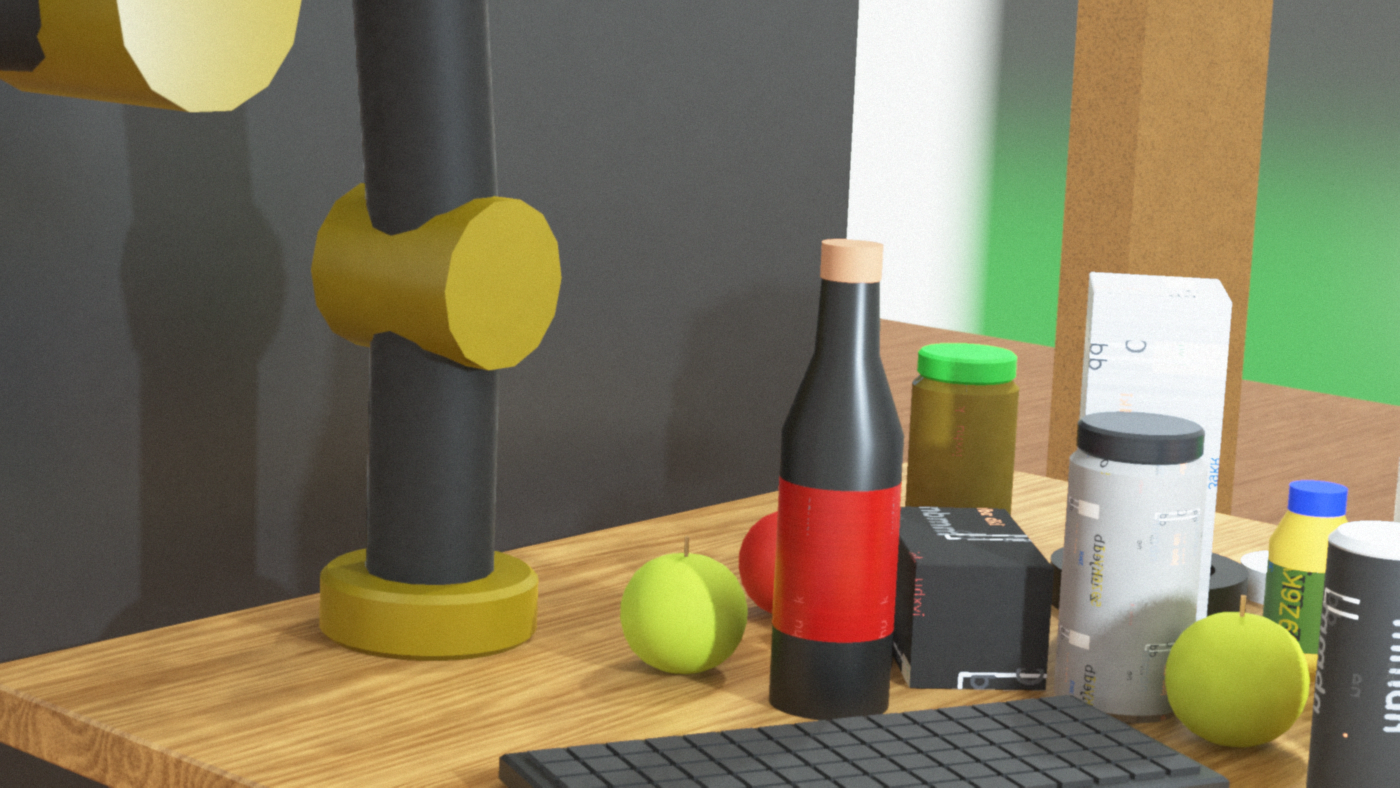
The keyboard near (884, 754) and the jar near (1129, 559) sit about 0.18 m from each other.
The picture puts the bottle near (838, 506) at a depth of 1.26 m.
The distance of point (509, 327) from point (722, 101) is about 0.52 m.
The distance between the lens and the keyboard near (884, 754) is 1.18 m.
Relative to point (275, 713), point (722, 101) is further back by 0.57 m.
From the lens, the jar near (1129, 559) is about 1.28 m away.
